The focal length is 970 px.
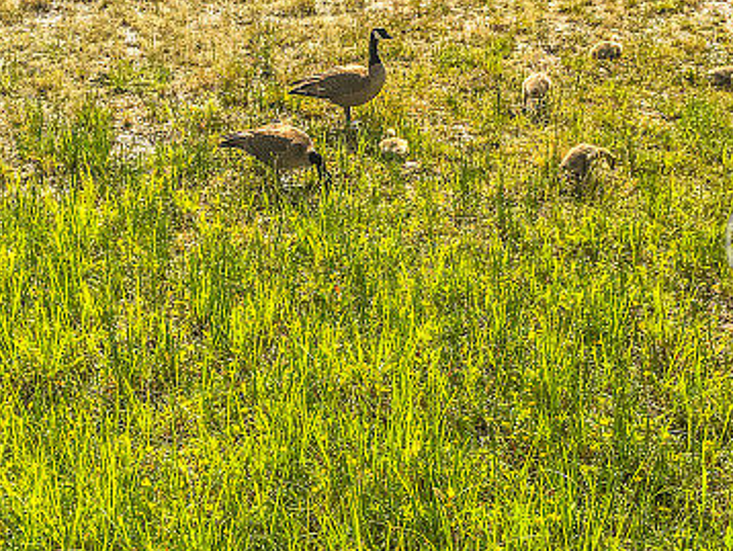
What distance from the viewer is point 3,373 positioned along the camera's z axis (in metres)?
5.48

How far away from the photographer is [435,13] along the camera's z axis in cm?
1211

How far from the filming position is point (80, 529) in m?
4.36

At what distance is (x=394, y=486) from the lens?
15.5 ft

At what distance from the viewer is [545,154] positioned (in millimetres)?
8725

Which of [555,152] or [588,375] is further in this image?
[555,152]

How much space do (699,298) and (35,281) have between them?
4.43 meters

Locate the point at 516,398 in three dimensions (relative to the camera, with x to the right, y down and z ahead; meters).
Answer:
(0.83, 0.67, 5.38)

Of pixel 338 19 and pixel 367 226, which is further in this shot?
pixel 338 19

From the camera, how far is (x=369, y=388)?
212 inches

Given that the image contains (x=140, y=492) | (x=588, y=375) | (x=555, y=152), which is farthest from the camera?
(x=555, y=152)

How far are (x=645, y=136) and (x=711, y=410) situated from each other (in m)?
4.27

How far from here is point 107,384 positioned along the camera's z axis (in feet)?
18.6

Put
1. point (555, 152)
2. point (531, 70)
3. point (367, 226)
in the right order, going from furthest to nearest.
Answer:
point (531, 70) → point (555, 152) → point (367, 226)

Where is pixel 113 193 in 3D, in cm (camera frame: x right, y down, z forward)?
(-209, -68, 798)

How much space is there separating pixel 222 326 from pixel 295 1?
24.3 ft

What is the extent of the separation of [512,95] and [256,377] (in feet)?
18.4

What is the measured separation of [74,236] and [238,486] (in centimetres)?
300

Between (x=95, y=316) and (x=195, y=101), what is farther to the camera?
(x=195, y=101)

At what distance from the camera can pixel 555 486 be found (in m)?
4.72

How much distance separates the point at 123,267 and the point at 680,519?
4.04m

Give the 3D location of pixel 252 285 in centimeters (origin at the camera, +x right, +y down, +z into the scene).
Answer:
(-76, 6, 646)

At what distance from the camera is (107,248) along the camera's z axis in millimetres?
6951
